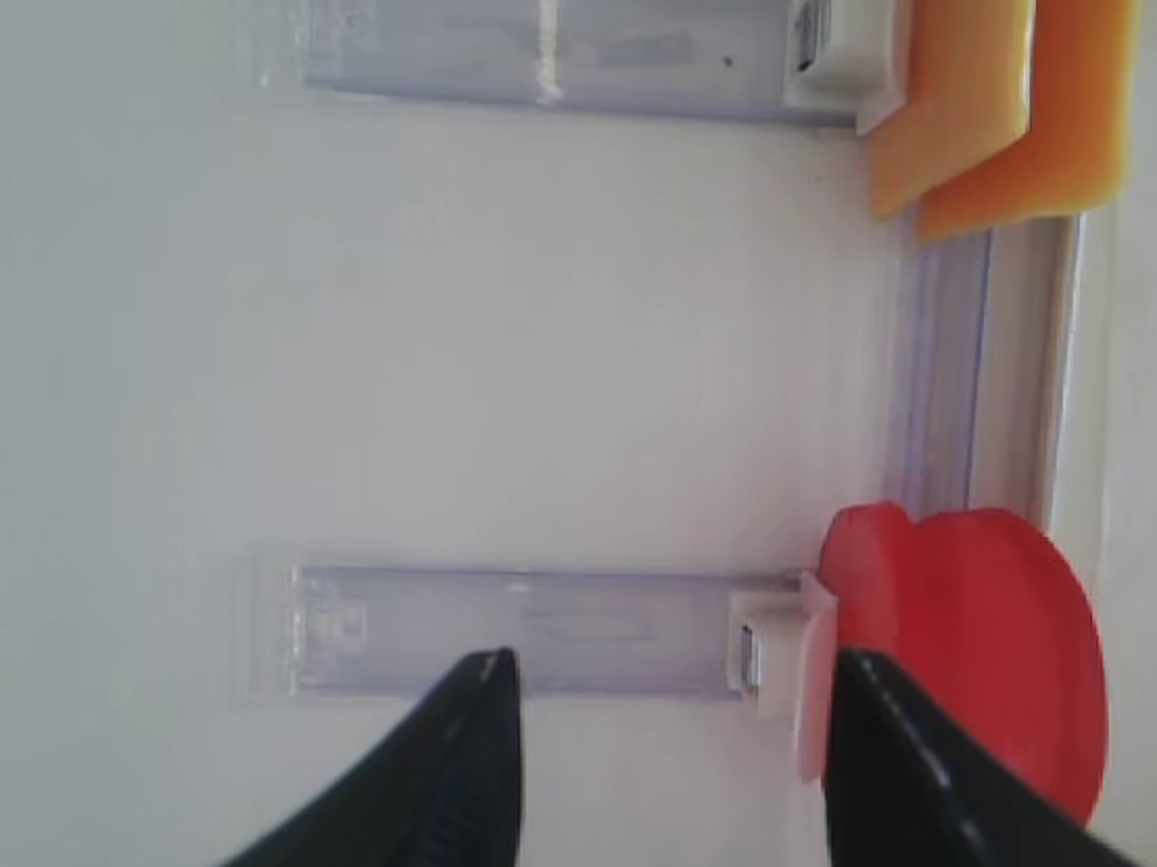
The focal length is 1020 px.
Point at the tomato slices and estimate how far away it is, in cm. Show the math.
Position in the image: (982, 650)
Endpoints: (839, 514), (1104, 710)
Size in the image = √((1104 - 839)² + (710 - 514)²) = 330 px
Real size ≈ 6.9 cm
Distance from the camera = focal length × real size / size in the image = 1020 × 6.9 / 330 = 21.3 cm
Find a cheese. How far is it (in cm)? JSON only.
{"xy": [1003, 107], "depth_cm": 18.1}
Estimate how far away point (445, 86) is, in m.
0.257
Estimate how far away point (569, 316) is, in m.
0.265
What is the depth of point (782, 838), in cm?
28.3
